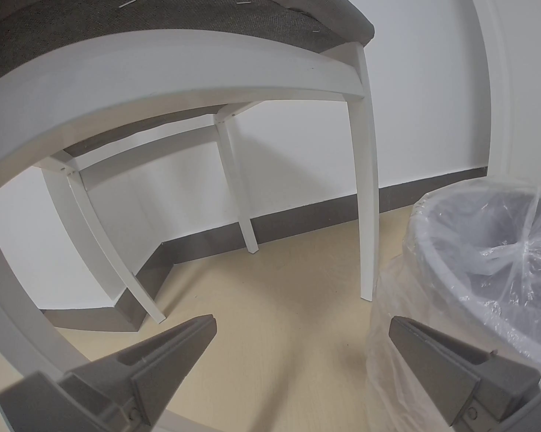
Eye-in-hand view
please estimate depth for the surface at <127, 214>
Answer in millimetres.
488
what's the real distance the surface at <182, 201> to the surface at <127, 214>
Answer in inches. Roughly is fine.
7
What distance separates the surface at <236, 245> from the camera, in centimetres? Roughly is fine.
63
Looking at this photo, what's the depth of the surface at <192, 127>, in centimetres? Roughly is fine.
49
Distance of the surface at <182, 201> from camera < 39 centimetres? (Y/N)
N
